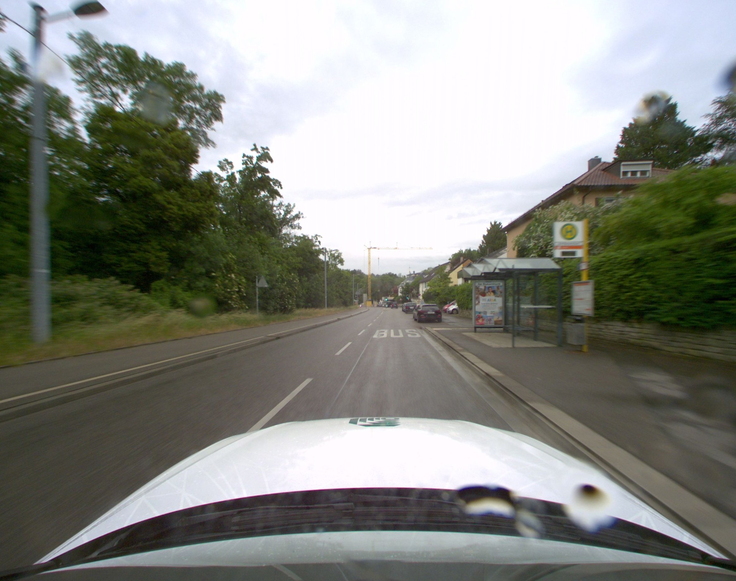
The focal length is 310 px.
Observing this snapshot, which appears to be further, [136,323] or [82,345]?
[136,323]

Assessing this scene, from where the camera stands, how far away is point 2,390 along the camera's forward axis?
14.9 ft

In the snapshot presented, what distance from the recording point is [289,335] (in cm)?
1489

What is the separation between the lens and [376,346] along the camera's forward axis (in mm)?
10761

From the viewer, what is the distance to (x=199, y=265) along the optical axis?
17.3 metres

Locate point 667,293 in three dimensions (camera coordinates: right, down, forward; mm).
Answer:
(7390, 76, 7537)

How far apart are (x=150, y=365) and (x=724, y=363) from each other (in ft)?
39.4

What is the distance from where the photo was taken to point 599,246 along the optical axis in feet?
37.6

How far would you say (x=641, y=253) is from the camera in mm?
8247

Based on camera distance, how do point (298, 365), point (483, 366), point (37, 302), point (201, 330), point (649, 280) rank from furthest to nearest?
point (201, 330) > point (37, 302) > point (649, 280) > point (298, 365) > point (483, 366)

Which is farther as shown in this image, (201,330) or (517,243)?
(517,243)

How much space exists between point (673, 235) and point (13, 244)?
18.7 metres

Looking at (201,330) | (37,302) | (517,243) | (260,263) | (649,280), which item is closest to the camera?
(649,280)

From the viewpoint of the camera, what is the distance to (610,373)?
5.46 meters

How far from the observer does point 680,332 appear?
7322 millimetres

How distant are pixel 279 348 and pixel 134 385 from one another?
5028mm

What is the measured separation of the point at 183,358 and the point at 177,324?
5849mm

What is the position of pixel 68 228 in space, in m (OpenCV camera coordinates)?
(-15.69, -3.16, 16.32)

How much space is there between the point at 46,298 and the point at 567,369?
1242 centimetres

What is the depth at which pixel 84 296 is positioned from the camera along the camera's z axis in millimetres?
10493

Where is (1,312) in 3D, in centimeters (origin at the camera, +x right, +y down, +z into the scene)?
(-950, 57, 800)

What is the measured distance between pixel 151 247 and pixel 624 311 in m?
20.2

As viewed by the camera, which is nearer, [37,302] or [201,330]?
[37,302]
